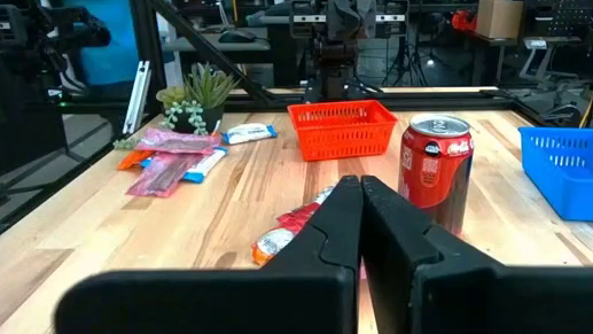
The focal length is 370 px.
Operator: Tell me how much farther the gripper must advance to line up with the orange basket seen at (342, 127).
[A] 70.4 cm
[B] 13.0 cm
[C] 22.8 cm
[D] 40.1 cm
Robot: [D]
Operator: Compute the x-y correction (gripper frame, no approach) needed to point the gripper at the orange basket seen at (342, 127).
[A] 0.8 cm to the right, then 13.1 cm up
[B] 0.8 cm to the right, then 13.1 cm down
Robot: [B]
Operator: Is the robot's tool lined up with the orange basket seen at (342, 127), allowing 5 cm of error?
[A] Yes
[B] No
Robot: [B]
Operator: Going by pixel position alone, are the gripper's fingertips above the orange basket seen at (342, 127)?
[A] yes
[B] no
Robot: [B]
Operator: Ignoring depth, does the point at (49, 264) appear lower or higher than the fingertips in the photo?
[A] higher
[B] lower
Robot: [B]
